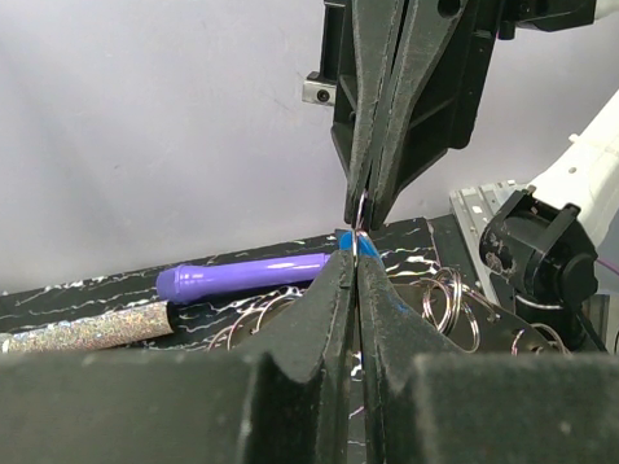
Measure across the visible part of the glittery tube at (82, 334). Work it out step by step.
Actual size ~ 18.9 cm
Edge pixels: (2, 351), (167, 317)
Size in the image = sqrt((167 - 2)**2 + (351 - 317)**2) = 168 px
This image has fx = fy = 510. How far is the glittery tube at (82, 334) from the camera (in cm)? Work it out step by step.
Depth = focal length * actual size / size in the image = 510 * 18.9 / 168 = 57.4 cm
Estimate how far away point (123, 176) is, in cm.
69.5
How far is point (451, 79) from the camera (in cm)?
20.0
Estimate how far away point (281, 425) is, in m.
0.038
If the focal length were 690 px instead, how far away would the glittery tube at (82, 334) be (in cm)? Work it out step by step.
Depth = focal length * actual size / size in the image = 690 * 18.9 / 168 = 77.6 cm
